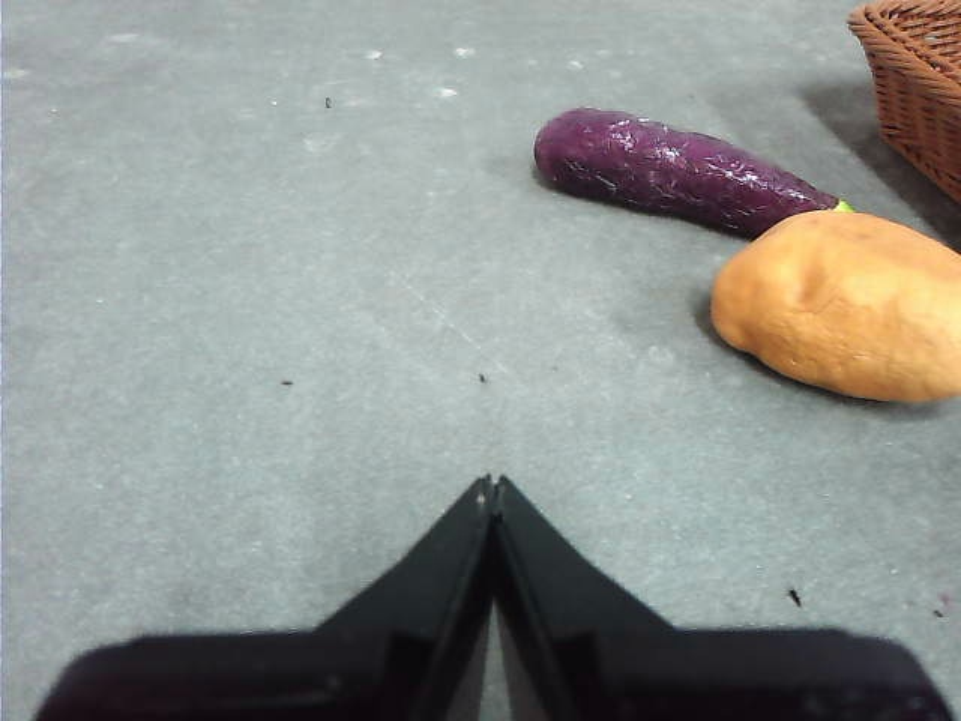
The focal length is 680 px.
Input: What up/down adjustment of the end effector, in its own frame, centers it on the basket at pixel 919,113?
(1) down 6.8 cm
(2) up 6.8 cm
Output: 2
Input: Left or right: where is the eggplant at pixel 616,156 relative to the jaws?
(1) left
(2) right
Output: 2
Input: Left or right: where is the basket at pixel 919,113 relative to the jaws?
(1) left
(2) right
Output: 2
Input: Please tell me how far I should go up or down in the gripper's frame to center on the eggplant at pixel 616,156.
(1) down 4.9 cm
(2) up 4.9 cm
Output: 2
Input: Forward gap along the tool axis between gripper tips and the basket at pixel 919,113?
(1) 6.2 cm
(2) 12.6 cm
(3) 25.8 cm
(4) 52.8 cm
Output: 3
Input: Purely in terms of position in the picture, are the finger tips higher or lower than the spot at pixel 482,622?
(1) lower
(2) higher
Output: 2
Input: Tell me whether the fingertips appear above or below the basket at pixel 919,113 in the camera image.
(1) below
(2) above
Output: 1
